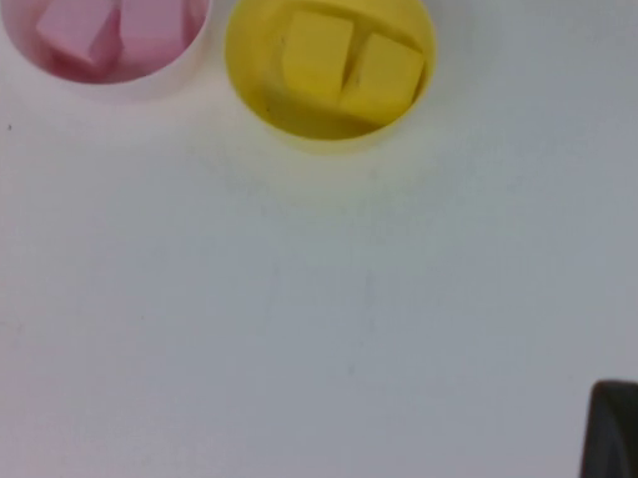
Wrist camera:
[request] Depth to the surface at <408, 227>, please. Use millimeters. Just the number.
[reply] 449
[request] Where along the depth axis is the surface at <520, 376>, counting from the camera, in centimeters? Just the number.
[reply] 42.5
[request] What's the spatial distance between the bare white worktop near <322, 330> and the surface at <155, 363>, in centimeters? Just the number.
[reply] 9.5
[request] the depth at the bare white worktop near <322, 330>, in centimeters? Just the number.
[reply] 43.1
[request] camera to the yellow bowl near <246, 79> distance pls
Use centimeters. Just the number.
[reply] 45.7
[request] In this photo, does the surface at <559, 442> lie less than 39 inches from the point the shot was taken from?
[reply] Yes.
